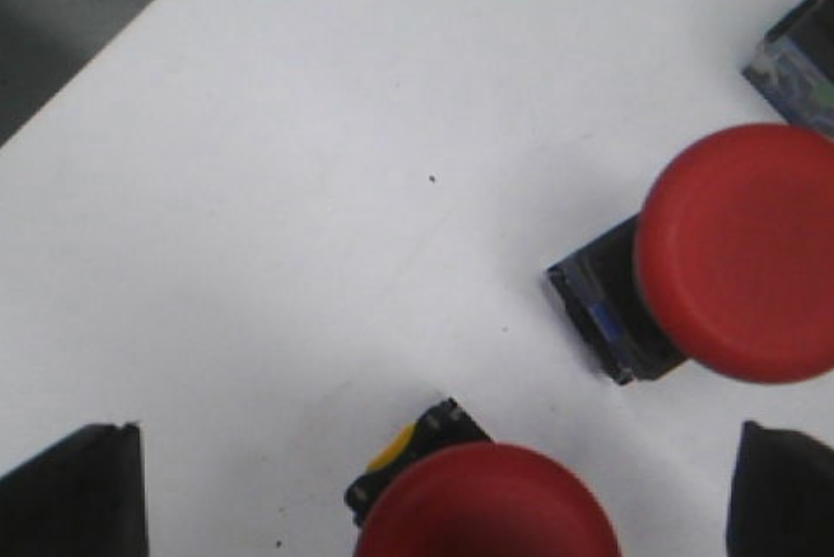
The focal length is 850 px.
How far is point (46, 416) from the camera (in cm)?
19.0
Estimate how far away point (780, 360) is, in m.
0.123
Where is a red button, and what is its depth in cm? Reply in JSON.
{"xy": [766, 236], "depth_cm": 12.5}
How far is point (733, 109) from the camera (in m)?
0.205
